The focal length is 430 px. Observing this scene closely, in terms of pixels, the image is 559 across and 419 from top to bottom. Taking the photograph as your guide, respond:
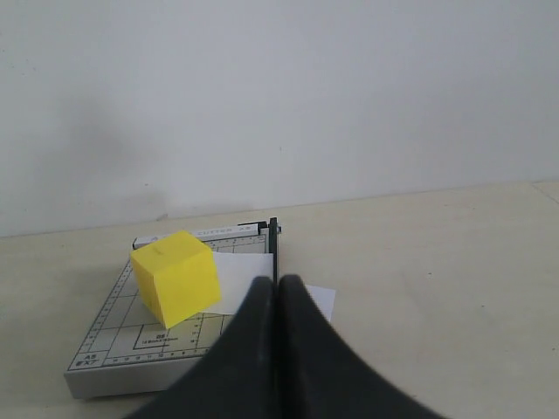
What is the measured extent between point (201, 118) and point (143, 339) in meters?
0.351

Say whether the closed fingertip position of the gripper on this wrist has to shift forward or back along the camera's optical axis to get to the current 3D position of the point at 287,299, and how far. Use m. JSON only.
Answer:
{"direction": "back", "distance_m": 0.020}

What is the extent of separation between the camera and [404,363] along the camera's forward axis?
1.259 feet

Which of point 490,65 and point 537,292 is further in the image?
point 490,65

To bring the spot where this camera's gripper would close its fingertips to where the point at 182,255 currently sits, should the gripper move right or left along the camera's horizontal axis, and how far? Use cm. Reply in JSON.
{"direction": "left", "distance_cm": 9.1}

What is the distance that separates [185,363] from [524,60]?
58.9cm

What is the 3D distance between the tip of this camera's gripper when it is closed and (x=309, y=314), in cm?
2.9

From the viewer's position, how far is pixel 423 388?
35.7 cm

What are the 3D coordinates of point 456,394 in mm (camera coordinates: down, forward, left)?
(163, 349, -143)

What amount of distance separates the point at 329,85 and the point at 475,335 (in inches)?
14.93

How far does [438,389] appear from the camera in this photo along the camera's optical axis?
13.98 inches

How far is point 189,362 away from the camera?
0.369 metres

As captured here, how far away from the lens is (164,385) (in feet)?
1.243

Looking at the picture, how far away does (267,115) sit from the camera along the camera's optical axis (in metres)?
0.646

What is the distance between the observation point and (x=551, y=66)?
0.613 meters

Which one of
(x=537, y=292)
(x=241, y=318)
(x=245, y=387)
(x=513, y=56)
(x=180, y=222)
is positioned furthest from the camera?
(x=180, y=222)

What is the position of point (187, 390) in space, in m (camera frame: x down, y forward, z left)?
(0.030, 0.066, 0.014)

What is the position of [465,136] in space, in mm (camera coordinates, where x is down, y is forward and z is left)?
(-83, 659, -285)

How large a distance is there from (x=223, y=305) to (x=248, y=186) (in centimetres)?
29.7

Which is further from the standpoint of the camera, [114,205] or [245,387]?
[114,205]

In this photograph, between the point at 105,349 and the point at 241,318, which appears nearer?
the point at 241,318

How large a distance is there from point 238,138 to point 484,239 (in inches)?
14.56

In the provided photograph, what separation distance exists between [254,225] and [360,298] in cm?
16.5

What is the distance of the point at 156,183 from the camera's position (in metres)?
0.698

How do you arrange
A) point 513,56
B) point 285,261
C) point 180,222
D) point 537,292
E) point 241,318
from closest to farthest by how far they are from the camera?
point 241,318 → point 537,292 → point 285,261 → point 513,56 → point 180,222

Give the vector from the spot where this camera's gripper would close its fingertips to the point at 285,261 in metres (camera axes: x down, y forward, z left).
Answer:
(0.060, 0.439, -0.010)

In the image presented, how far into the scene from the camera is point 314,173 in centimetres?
68.8
